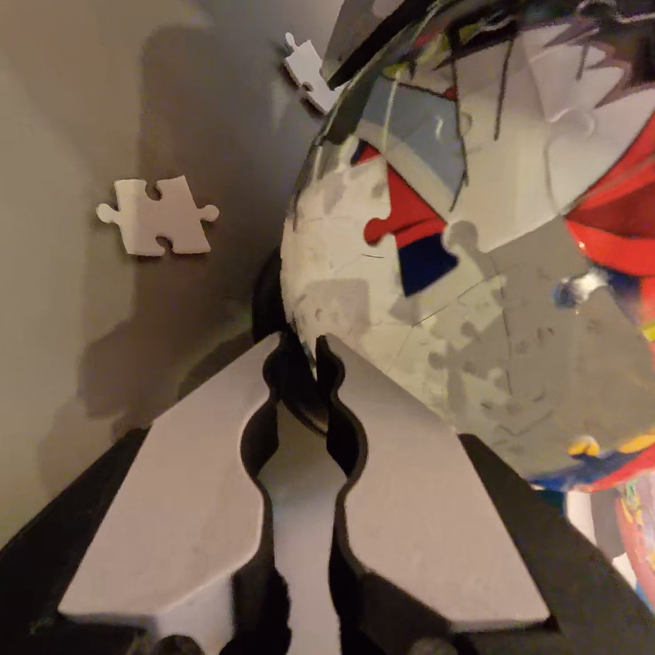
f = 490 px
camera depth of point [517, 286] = 3.5 inches
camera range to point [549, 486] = 4.4 inches
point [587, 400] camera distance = 3.6 inches
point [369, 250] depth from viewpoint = 4.1 inches
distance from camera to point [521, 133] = 3.5 inches
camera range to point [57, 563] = 2.5 inches
